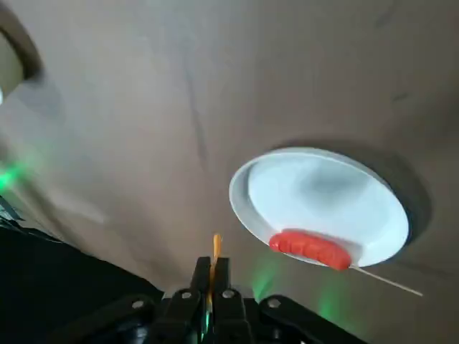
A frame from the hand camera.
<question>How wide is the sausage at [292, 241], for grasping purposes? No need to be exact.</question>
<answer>27 mm</answer>
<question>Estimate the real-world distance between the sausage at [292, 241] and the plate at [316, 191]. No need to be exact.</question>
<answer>84 mm</answer>
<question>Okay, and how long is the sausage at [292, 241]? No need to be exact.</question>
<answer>95 mm</answer>
